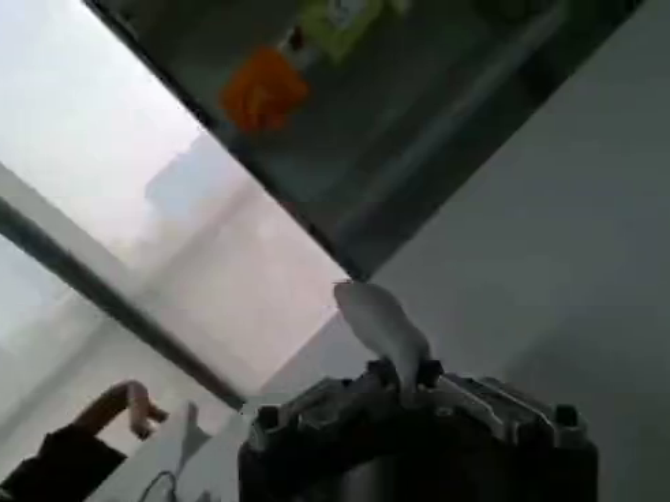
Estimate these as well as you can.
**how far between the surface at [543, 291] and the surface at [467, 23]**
about 1.41 meters

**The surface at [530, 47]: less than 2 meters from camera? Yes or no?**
yes

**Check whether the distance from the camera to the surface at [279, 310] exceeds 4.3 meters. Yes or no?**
no

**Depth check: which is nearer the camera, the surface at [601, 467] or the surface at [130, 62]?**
the surface at [601, 467]

